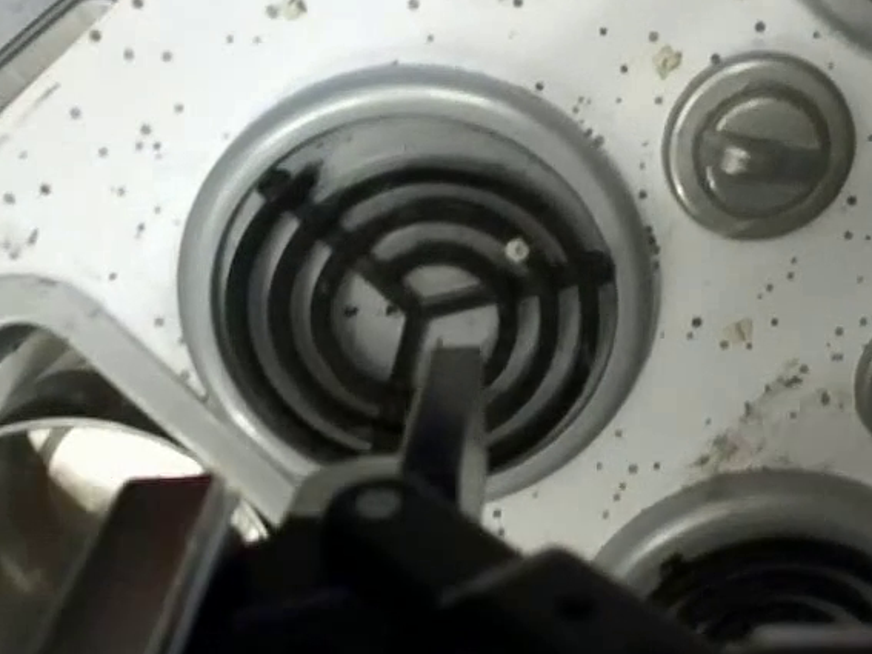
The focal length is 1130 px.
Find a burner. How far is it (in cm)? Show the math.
Pixel: (414, 216)
Edges: (182, 252), (654, 300)
Apparent span = sqrt((654 - 182)**2 + (300 - 252)**2) = 474 px
Physical span ~ 13.2 cm
Distance = focal length * physical span / apparent span = 1130 * 13.2 / 474 = 31.5 cm
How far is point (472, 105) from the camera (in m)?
0.301
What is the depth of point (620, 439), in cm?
34.6
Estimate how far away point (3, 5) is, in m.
0.851
